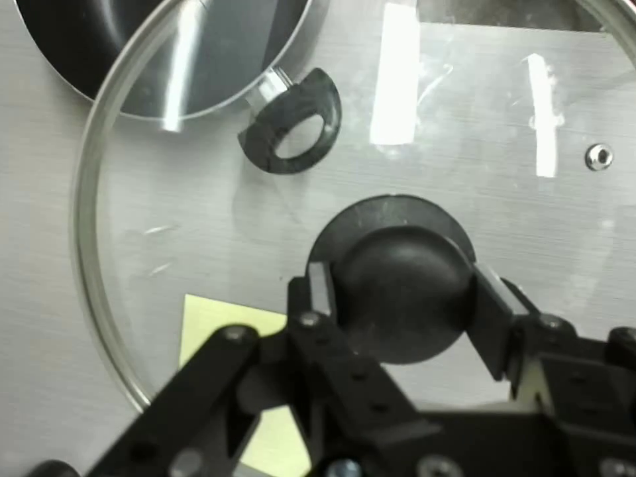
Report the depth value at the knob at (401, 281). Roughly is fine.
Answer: I'd estimate 0.15 m.
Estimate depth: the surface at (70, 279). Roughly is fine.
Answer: Its depth is about 0.53 m.
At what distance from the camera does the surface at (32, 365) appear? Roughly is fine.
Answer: Depth: 0.57 m.
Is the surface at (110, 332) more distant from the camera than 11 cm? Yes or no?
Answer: Yes.
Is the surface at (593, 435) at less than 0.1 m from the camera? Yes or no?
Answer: Yes.
